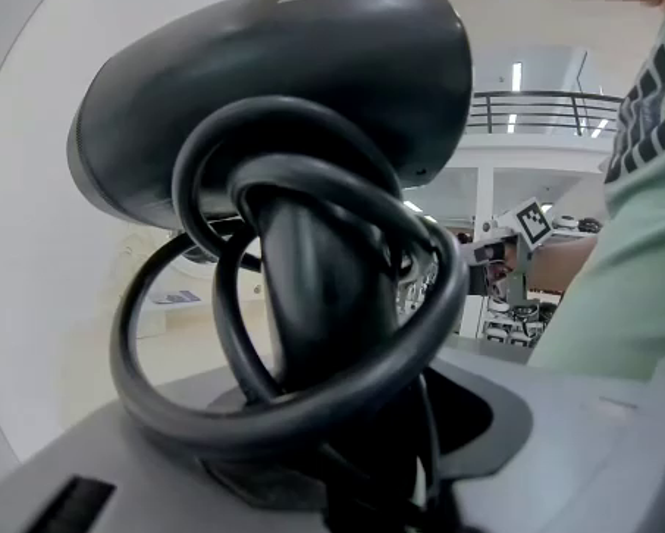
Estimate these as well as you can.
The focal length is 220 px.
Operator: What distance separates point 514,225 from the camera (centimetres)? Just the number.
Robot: 26.8
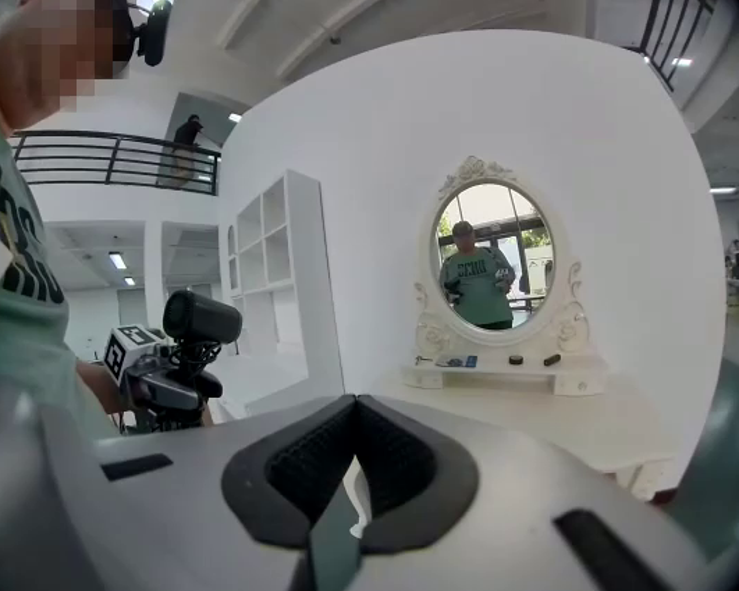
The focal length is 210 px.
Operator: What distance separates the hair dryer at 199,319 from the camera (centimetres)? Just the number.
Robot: 23.5
